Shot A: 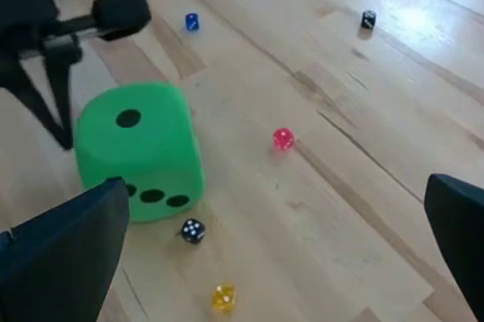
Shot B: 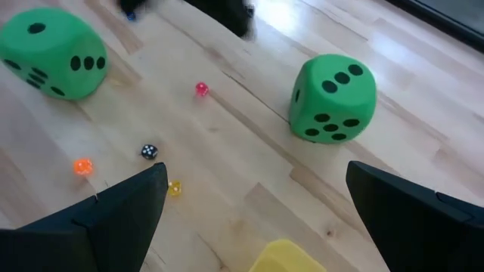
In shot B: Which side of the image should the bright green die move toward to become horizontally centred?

left

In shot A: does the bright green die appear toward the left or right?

left

